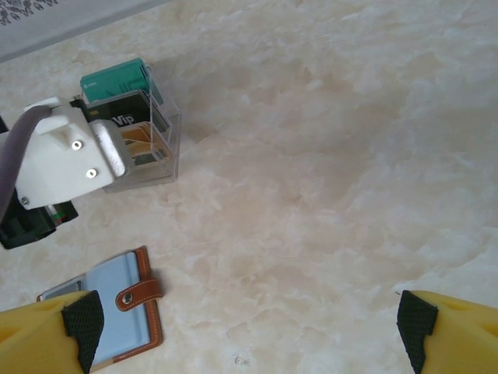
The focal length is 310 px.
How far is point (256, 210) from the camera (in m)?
0.31
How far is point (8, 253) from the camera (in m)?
0.42
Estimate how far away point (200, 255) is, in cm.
31.5
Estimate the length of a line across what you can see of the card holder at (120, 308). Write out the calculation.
Actual size ~ 10.6 cm
Opposite edges: (89, 269), (130, 356)
Size in the image = sqrt((130 - 89)**2 + (356 - 269)**2) = 96 px
